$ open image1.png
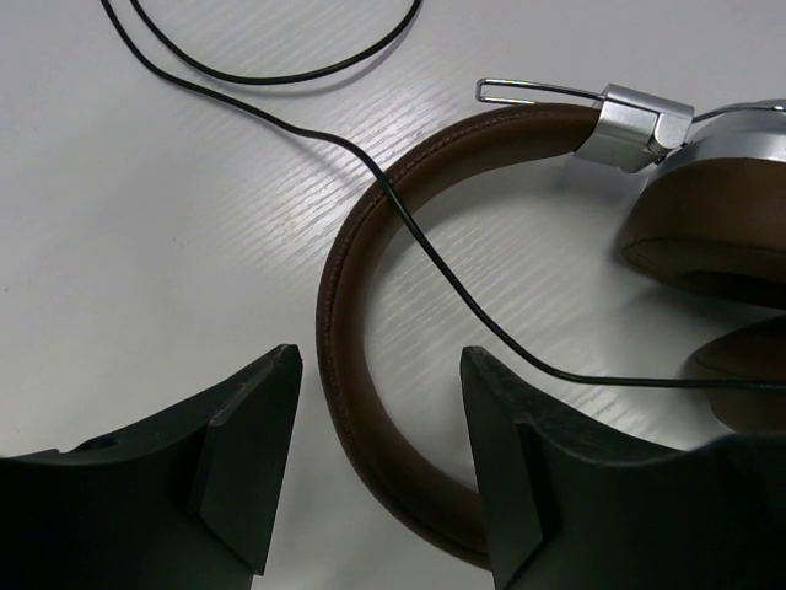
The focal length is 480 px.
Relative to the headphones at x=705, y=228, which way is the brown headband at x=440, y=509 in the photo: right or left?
left
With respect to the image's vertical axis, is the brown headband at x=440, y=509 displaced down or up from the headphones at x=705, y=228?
down
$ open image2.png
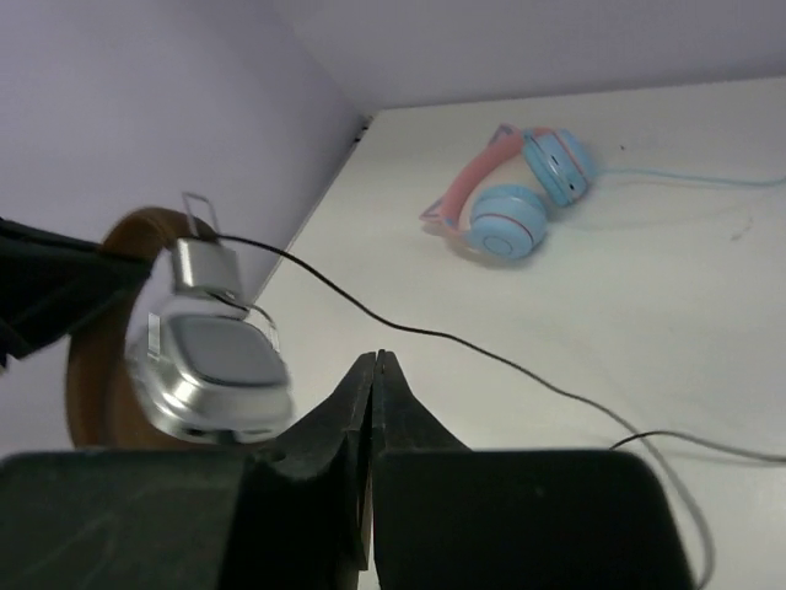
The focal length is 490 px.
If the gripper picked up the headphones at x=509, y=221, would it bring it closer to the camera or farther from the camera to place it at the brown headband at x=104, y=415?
closer
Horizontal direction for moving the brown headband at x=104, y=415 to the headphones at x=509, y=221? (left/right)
right
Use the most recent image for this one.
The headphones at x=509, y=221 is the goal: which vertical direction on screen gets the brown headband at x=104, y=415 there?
up
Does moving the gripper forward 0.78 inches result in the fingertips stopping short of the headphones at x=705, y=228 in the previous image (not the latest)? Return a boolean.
false
